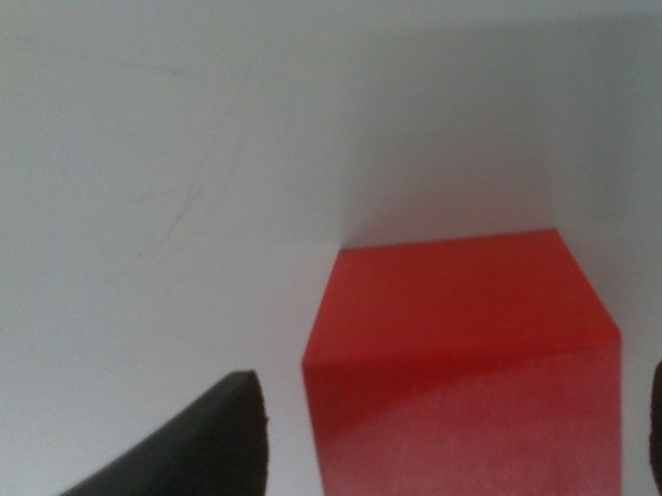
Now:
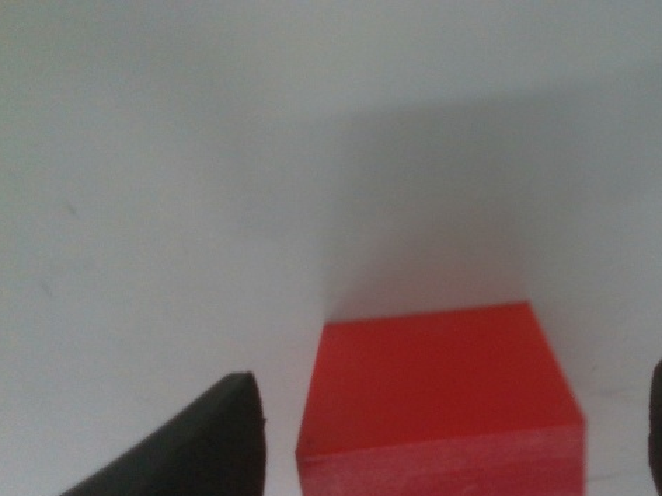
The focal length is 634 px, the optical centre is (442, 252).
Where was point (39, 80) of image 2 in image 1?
out of view
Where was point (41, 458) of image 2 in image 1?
out of view
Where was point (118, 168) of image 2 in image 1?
out of view
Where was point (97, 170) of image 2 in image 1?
out of view
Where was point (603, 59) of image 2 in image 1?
out of view
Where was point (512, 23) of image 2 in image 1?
out of view
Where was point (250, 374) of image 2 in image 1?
on the gripper
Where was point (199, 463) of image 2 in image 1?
on the gripper
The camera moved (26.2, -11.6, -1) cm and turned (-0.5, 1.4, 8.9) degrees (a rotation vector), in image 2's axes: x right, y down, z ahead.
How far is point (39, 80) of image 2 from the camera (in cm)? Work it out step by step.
In image 1: out of view, so can't triangulate
Estimated depth ≈ 12.1 cm
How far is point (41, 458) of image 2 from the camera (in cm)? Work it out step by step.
In image 1: out of view, so can't triangulate
Estimated depth ≈ 14.7 cm
